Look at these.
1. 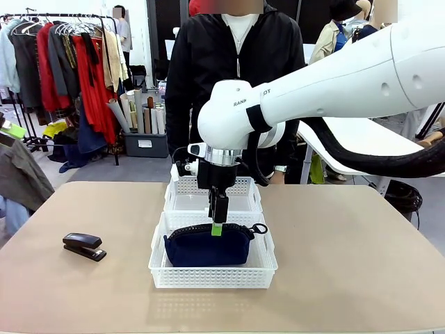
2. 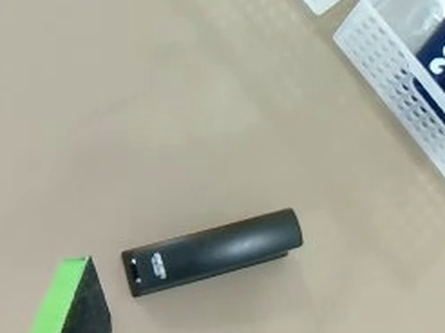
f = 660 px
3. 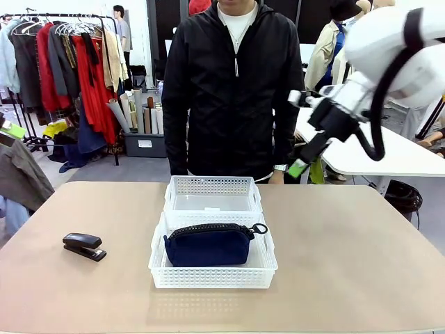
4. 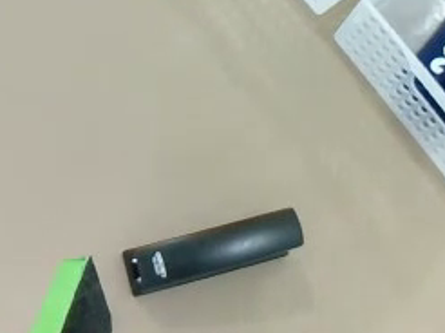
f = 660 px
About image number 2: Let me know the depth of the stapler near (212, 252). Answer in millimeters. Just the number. 416
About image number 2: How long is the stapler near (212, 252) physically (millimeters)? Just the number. 119
